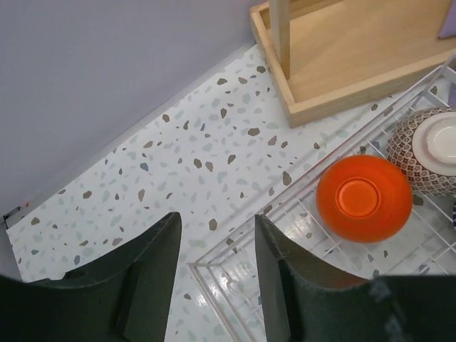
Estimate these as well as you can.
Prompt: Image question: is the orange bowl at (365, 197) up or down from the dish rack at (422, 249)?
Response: up

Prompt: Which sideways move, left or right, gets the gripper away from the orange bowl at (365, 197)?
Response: left

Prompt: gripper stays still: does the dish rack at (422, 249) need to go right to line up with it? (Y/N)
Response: N

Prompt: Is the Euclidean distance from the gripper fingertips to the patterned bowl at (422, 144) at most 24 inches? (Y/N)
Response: Y

